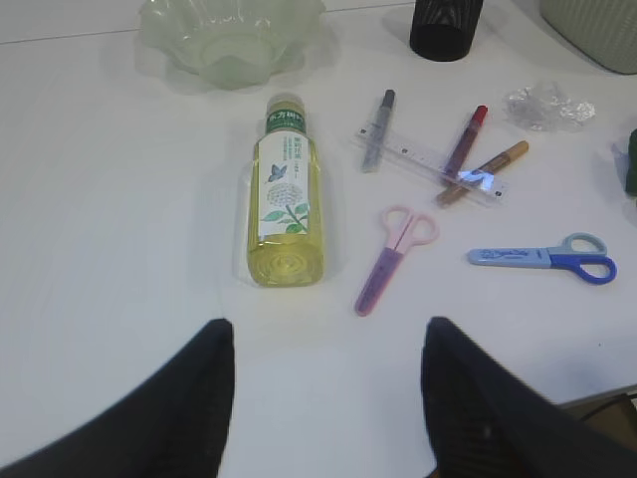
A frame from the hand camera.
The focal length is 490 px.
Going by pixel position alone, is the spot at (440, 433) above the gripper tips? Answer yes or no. no
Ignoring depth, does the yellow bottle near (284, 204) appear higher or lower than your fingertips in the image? higher
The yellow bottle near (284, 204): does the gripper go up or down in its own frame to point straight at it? down
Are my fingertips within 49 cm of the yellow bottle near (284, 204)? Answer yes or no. yes
